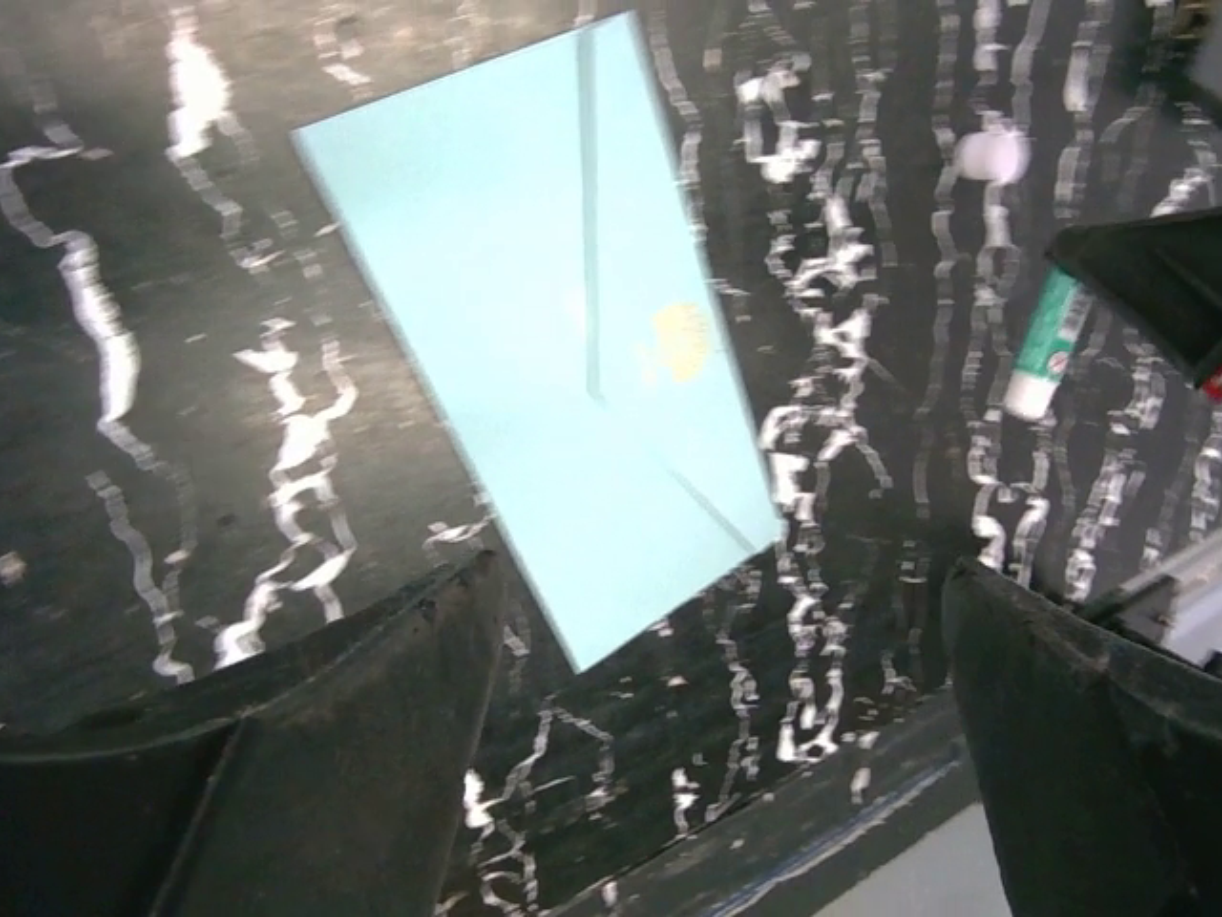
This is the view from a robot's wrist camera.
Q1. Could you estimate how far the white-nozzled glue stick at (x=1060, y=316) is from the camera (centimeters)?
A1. Around 44.7 centimeters

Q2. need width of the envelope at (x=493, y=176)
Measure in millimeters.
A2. Around 110 millimeters

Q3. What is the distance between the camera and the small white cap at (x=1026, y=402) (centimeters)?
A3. Around 45.0 centimeters

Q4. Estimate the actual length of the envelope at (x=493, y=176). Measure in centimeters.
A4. Around 21.8 centimeters

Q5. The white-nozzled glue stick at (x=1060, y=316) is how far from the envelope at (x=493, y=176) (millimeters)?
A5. Around 317 millimeters

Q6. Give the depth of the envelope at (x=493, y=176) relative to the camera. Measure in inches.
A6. Around 10.0 inches

